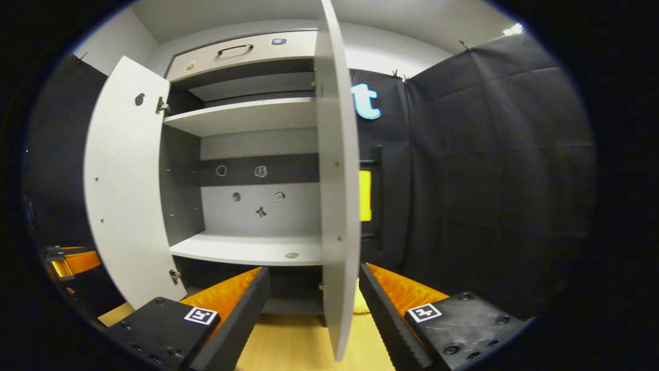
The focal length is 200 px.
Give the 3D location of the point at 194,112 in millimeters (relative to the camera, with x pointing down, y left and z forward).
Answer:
(-229, 368, 397)

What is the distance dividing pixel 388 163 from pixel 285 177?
633mm

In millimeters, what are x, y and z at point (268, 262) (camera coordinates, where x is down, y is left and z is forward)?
(228, 154, 445)

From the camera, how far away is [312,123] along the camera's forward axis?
24.35 inches

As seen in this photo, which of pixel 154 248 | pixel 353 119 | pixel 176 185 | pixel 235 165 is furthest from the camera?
pixel 235 165

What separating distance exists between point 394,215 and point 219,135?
993 millimetres

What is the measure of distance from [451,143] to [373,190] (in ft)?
1.717

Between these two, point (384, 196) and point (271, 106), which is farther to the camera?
point (384, 196)

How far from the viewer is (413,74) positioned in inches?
45.44

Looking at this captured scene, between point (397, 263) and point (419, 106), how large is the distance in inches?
43.88

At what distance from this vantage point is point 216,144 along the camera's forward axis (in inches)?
24.82

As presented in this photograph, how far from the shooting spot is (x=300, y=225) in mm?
690

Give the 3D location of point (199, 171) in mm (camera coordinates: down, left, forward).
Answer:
(-62, 506, 627)

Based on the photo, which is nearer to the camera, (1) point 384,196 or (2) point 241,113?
(2) point 241,113

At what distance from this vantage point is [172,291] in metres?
0.358

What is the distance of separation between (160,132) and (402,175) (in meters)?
1.146

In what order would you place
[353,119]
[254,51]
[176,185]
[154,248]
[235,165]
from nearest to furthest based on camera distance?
[353,119], [154,248], [254,51], [176,185], [235,165]

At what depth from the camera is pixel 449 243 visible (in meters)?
0.803

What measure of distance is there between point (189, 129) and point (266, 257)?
1.771 feet

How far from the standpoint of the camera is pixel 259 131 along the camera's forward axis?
0.647m

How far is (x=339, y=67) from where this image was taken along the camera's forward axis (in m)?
0.176

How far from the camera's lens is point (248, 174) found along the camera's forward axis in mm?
654

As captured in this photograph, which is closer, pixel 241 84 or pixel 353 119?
pixel 353 119
